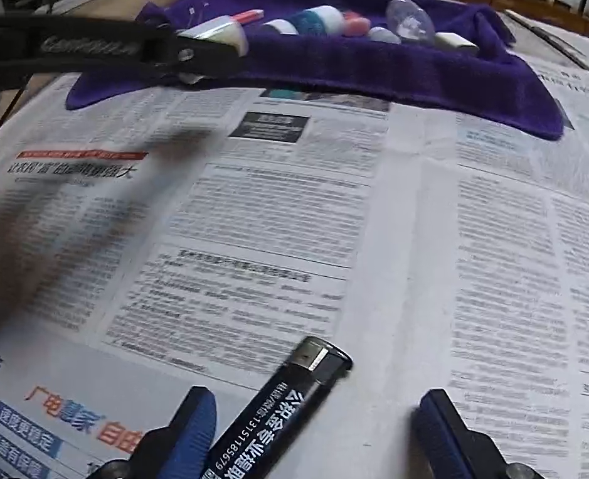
I'd like the distance from the camera to point x=332, y=106.
A. 5.8 inches
B. 9.6 inches
B
Which has more distance from the camera: point x=10, y=131 or point x=138, y=426?
A. point x=10, y=131
B. point x=138, y=426
A
Camera distance of point x=409, y=399?
A. 4.6 inches
B. 9.1 inches
A
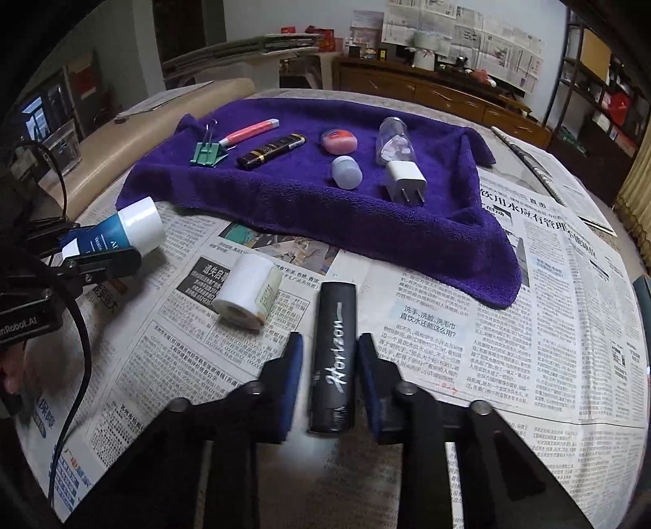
I'd like the distance from the camera to point x=374, y=200.
A. 1.3 inches
B. 5.5 inches
C. 2.7 inches
B
Which has more distance from the camera: point x=276, y=111 or point x=200, y=161?
A. point x=276, y=111
B. point x=200, y=161
A
Camera distance of point x=352, y=178?
A. 7.5 inches
B. 11.6 inches
A
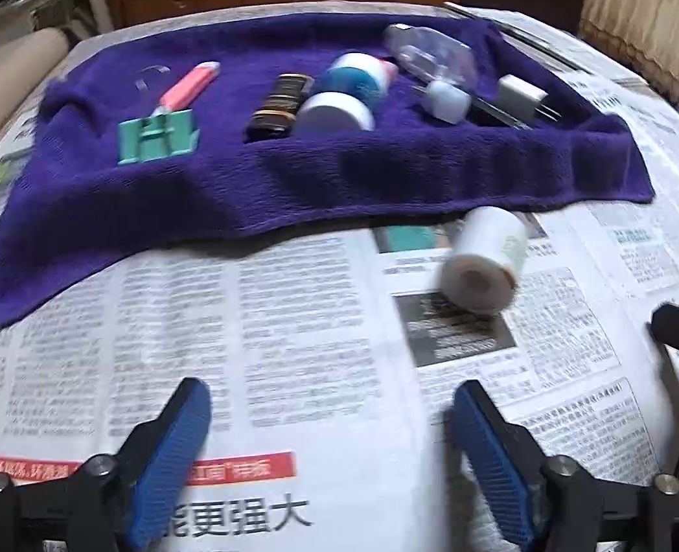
I'd like the distance from the camera to point x=457, y=66.
A. 20.9 inches
B. 9.6 inches
B
Which has more distance from the camera: point x=466, y=451 or point x=477, y=36?
A. point x=477, y=36
B. point x=466, y=451
A
Camera distance of point x=431, y=193?
A. 3.9 inches
B. 6.6 inches
C. 11.3 inches
D. 19.3 inches
B
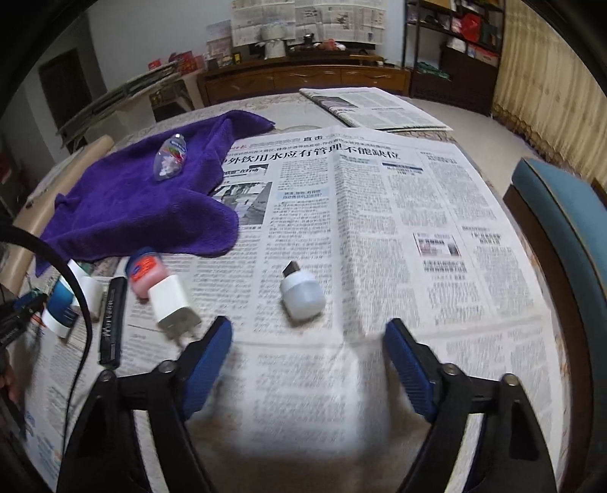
I'd like the distance from the camera to point x=326, y=422.
A. 4.1 inches
B. 6.4 inches
A
Which has more distance from the camera: point x=188, y=262 or point x=477, y=154?
A. point x=477, y=154
B. point x=188, y=262
A
Camera distance of point x=418, y=419?
A. 7.9 inches
B. 16.3 inches
C. 33.6 inches
D. 3.8 inches
D
